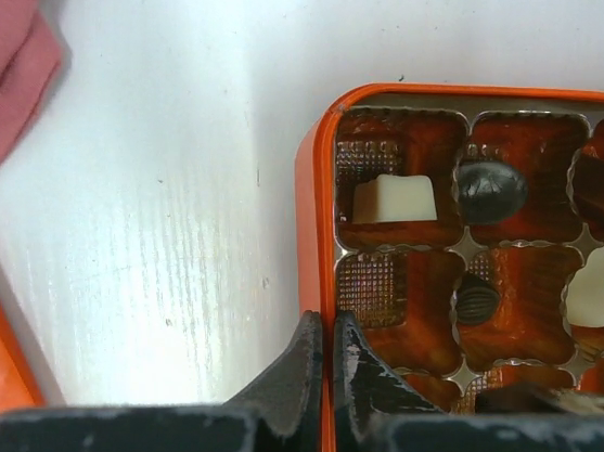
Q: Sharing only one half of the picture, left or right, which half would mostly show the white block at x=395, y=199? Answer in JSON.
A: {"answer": "right"}
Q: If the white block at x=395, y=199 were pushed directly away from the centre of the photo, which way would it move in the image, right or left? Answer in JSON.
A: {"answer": "right"}
